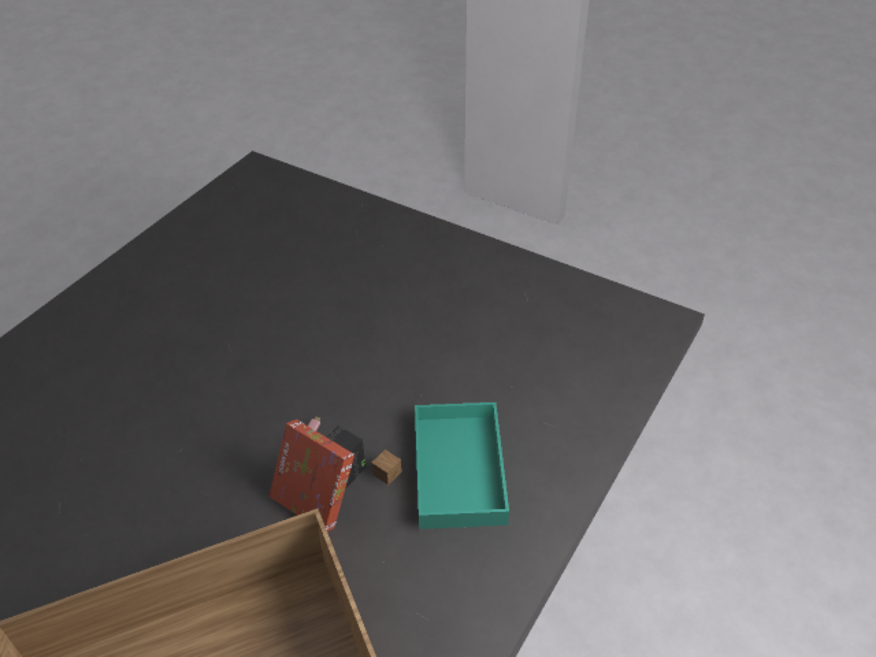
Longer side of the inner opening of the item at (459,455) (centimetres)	17 cm
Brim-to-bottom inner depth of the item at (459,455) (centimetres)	3 cm
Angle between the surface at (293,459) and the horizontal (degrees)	62°
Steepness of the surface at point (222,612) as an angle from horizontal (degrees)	0°
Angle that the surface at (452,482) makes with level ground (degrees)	0°
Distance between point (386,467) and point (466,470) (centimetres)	11 cm
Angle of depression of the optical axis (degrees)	44°
